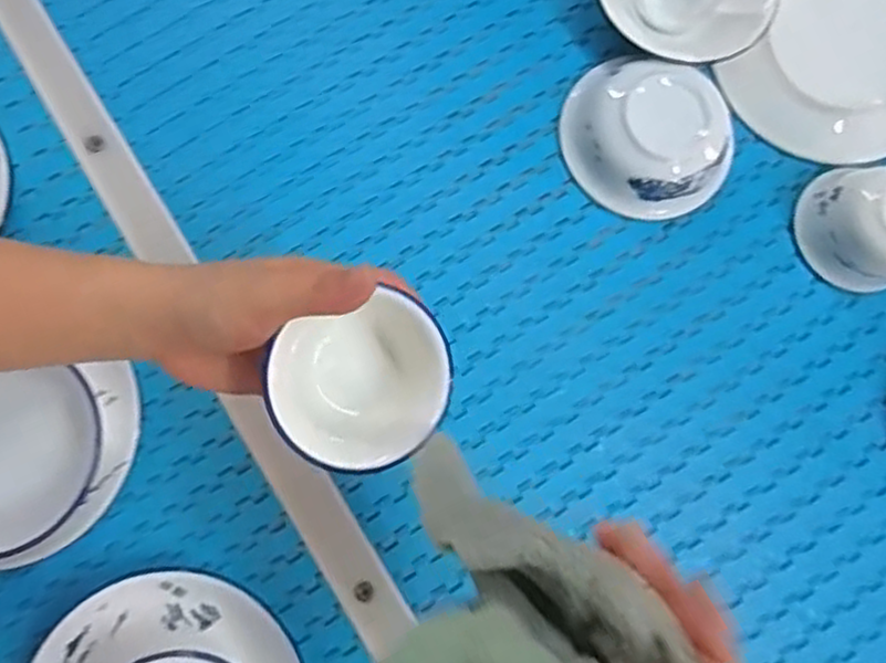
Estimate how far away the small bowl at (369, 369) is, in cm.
34.5
